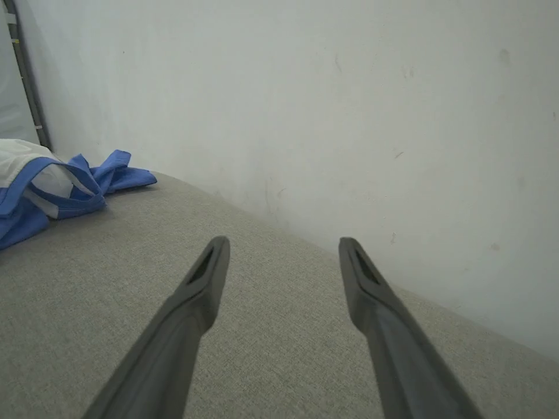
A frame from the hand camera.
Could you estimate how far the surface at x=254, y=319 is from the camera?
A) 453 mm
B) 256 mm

B) 256 mm

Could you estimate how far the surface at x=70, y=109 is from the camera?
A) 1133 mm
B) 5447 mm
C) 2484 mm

A) 1133 mm

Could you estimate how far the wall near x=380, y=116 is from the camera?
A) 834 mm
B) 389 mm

B) 389 mm

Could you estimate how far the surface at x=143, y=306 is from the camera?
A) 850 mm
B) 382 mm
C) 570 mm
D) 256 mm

D) 256 mm

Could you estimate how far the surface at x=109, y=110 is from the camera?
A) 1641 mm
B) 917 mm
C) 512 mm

B) 917 mm

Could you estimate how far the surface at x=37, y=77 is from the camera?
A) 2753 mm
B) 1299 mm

B) 1299 mm

